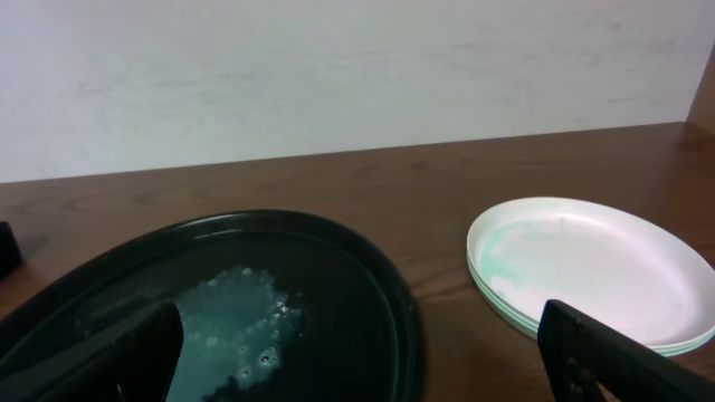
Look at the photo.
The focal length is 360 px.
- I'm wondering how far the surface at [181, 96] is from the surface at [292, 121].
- 17.5 centimeters
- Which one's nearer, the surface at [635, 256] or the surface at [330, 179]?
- the surface at [635, 256]
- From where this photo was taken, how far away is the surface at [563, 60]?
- 54.6 centimeters
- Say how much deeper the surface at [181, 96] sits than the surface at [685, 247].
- 26.3 centimeters
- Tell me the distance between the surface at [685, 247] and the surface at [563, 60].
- 35.2 centimeters
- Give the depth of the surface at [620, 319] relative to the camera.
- 27.5 centimeters
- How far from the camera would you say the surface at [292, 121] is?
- 58.8 centimeters
